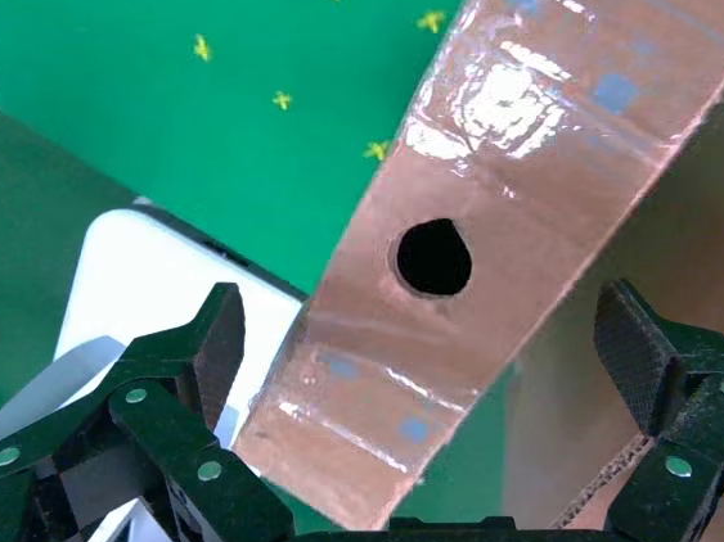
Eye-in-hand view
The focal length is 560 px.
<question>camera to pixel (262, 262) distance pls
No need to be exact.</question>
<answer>44 centimeters</answer>
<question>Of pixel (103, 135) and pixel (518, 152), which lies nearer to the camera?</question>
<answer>pixel (518, 152)</answer>
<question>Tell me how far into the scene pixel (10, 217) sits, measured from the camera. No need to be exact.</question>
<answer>50 centimeters</answer>
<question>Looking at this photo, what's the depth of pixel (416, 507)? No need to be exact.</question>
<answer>54 centimeters</answer>
